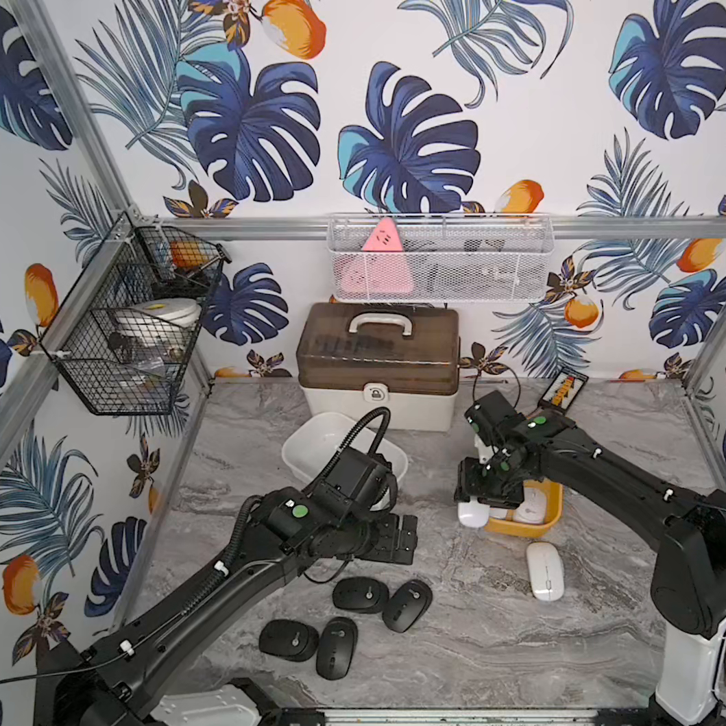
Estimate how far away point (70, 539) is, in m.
0.809
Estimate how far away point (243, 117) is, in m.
0.818
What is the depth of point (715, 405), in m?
1.204
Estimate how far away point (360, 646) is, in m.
0.855
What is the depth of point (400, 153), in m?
0.864
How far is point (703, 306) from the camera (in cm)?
109.8
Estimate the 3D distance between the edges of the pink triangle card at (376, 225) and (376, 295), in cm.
11.9
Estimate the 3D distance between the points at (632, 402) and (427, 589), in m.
0.673
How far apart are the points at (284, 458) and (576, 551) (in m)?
0.589
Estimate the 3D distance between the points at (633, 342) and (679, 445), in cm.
25.6
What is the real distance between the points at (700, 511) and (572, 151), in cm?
64.6
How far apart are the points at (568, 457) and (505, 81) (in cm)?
59.4
